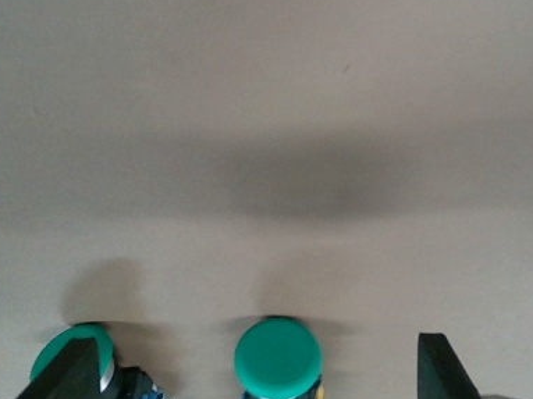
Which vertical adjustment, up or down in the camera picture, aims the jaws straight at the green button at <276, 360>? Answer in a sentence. For pointing at the green button at <276, 360>, the required shift in the wrist image is down.
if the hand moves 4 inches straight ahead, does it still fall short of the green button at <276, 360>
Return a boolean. False
